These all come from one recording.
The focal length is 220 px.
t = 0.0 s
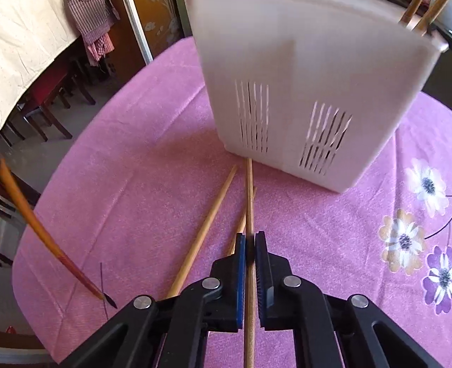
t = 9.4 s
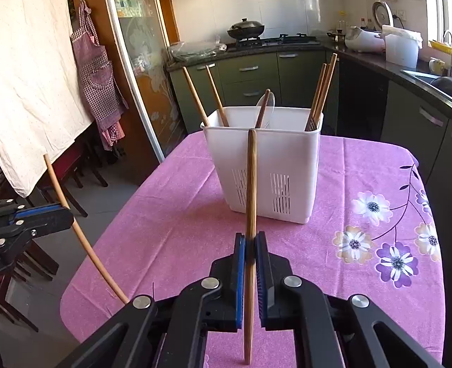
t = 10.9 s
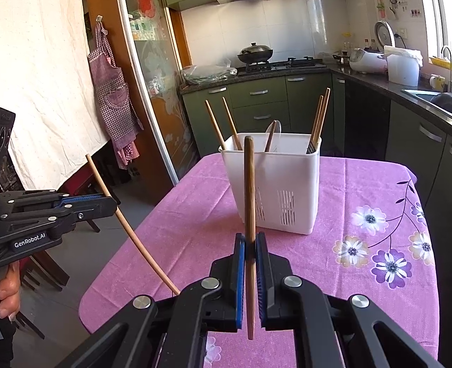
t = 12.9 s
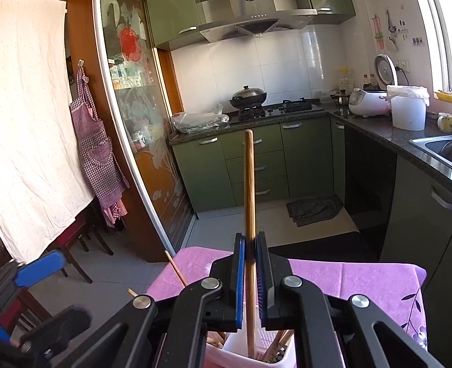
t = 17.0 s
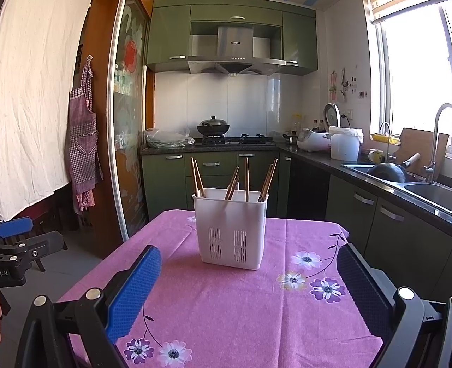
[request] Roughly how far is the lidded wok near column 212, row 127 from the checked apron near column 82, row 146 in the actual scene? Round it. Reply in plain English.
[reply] I get 119 cm.
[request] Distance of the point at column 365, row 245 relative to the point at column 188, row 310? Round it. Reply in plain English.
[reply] My estimate is 83 cm.
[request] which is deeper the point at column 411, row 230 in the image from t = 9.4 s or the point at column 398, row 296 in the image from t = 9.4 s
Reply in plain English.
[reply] The point at column 411, row 230 in the image from t = 9.4 s is further.
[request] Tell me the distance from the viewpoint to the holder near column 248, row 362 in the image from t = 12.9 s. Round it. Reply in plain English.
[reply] I'd say 16 cm.
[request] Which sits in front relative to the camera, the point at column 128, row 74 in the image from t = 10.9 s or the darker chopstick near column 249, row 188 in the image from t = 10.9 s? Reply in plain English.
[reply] Should be the darker chopstick near column 249, row 188 in the image from t = 10.9 s.
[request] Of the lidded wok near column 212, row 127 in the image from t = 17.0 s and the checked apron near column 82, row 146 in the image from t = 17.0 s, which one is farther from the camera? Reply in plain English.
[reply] The lidded wok is the more distant one.
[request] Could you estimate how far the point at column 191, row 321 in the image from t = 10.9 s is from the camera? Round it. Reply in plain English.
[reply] Close to 6 cm.
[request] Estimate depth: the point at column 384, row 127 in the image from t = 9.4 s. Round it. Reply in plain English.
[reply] About 83 cm.
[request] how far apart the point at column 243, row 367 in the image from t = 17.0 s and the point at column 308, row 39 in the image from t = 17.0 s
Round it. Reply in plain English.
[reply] They're about 256 cm apart.
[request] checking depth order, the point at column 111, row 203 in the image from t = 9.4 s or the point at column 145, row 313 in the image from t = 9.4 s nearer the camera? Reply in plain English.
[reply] It looks like the point at column 145, row 313 in the image from t = 9.4 s is nearer.
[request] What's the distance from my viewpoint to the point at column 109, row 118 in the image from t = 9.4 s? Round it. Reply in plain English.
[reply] Around 120 cm.
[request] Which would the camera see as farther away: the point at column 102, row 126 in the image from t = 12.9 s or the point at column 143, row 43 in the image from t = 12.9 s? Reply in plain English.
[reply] That would be the point at column 143, row 43 in the image from t = 12.9 s.
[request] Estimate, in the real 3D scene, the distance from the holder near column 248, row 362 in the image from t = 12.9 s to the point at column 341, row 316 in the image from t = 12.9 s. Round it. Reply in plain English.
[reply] Straight line: 16 cm.
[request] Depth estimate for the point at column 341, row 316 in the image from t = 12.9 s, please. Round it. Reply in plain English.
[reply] About 6 cm from the camera.
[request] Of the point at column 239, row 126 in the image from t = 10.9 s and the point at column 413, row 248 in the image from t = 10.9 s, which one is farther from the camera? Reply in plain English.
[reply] The point at column 239, row 126 in the image from t = 10.9 s lies farther out.
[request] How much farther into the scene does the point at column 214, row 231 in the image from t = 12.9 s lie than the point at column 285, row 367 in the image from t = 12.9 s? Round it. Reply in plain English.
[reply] Close to 167 cm.
